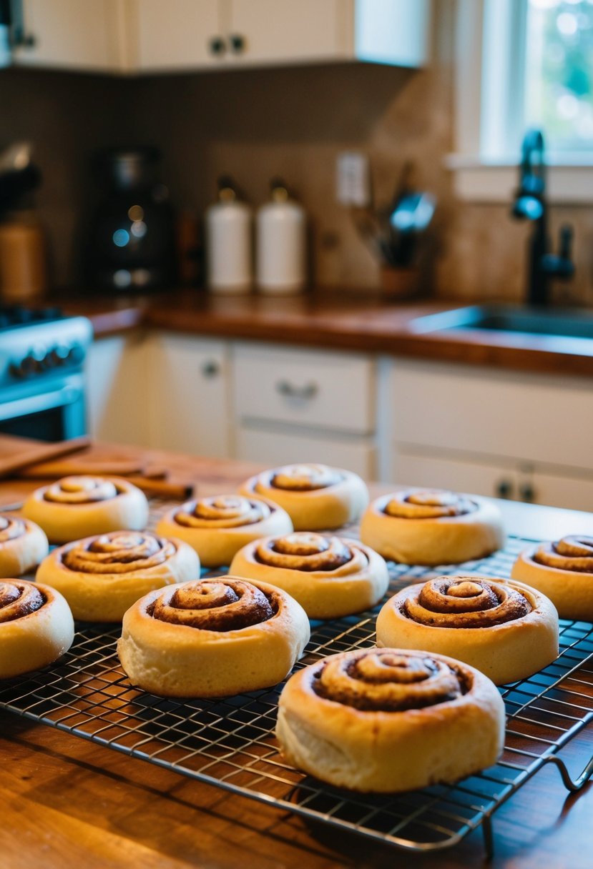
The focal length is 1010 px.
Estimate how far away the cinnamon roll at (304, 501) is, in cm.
139.2
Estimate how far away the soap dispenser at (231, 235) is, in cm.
339.3
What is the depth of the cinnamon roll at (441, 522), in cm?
124.1
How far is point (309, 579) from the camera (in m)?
1.110
